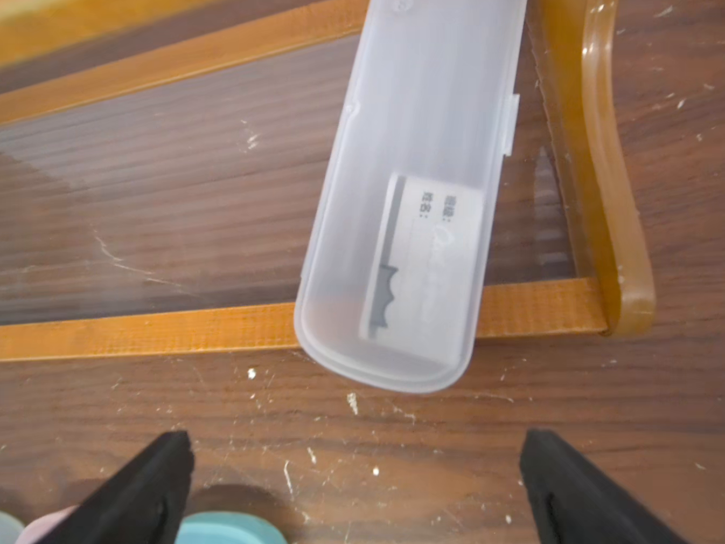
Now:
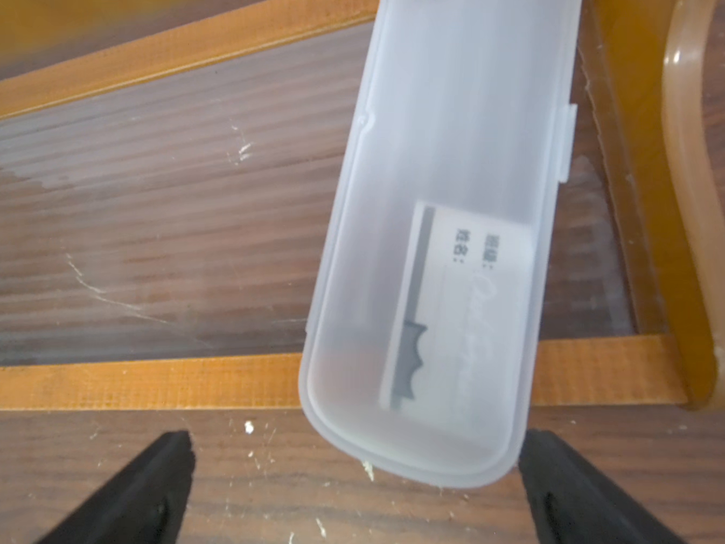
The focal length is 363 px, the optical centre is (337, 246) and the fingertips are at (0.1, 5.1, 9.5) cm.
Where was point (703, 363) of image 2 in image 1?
[614, 293]
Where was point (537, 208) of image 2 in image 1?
[486, 174]
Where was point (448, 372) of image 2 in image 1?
[414, 304]
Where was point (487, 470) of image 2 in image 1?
[443, 377]
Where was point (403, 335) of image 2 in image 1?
[379, 276]
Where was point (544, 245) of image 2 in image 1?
[491, 202]
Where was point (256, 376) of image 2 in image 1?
[259, 321]
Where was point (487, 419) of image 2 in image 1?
[443, 339]
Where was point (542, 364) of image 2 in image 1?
[492, 301]
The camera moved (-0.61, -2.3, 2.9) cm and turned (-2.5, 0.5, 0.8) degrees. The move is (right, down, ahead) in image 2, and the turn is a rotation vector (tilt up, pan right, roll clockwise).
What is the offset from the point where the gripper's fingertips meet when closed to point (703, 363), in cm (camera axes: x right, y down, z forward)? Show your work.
In image 1: (614, 293)
Lens distortion: small
Without the rotation = (614, 293) rotated by (2.5, -0.5, -0.8) degrees = (608, 273)
Parallax in x = 608 − 703 = -95 px
Pixels from centre = 608 − 337 = 271 px
Depth = (focal length × move right − pixels from centre × move ahead) ÷ parallax = (363 × (-0.61) − 271 × 2.9) ÷ (-95) = (-221.43 − 785.9) ÷ (-95) = -1007.33 ÷ (-95) = 10.6 cm
Right of the camera ≈ 10.8 cm
Down from the camera ≈ 3.2 cm
Offset = (right, down, depth) − fingertips = (10.8, 3.2, 10.6) − (0.1, 5.1, 9.5) = (10.7, -1.9, 1.1) cm
Between the fingers? no
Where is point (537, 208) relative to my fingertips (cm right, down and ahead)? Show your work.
In image 1: (486, 174)
Lens distortion: small
Without the rotation = (486, 174) rotated by (2.5, -0.5, -0.8) degrees = (483, 156)
Parallax in x = 483 − 537 = -54 px
Pixels from centre = 483 − 337 = 146 px
Depth = (focal length × move right − pixels from centre × move ahead) ÷ parallax = (363 × (-0.61) − 146 × 2.9) ÷ (-54) = (-221.43 − 423.4) ÷ (-54) = -644.83 ÷ (-54) = 11.9 cm
Right of the camera = (x − centre x) × depth ÷ focal length = (537 − 337) × 11.9 ÷ 363 = 6.6 cm
Down from the camera = (y − centre y) × depth ÷ focal length = (208 − 246) × 11.9 ÷ 363 = -1.2 cm
Offset = (right, down, depth) − fingertips = (6.6, -1.2, 11.9) − (0.1, 5.1, 9.5) = (6.5, -6.3, 2.4) cm
Between the fingers? no
